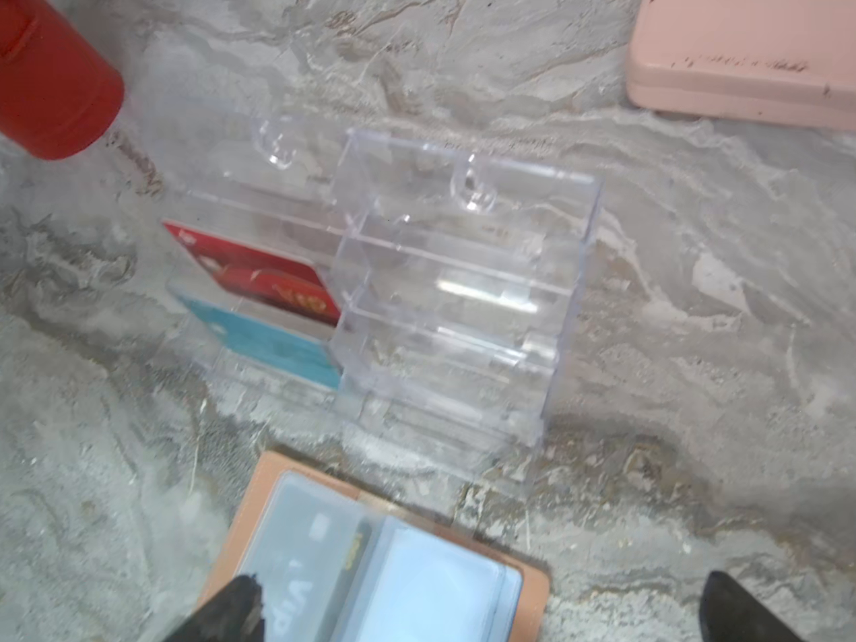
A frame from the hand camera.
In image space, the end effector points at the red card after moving up.
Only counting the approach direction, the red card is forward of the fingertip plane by 14.8 centimetres.
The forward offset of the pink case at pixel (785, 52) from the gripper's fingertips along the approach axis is 22.1 centimetres.
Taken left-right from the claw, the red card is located 11.3 centimetres to the left.
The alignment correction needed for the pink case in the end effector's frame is 16.1 centimetres to the right and 11.0 centimetres up.
